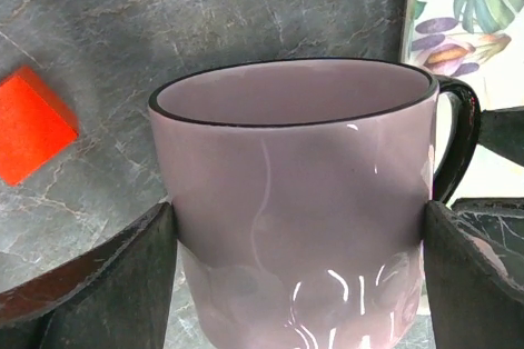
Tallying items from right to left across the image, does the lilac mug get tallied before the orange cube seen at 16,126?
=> Yes
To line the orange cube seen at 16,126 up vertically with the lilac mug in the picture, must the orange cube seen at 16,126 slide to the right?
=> Yes
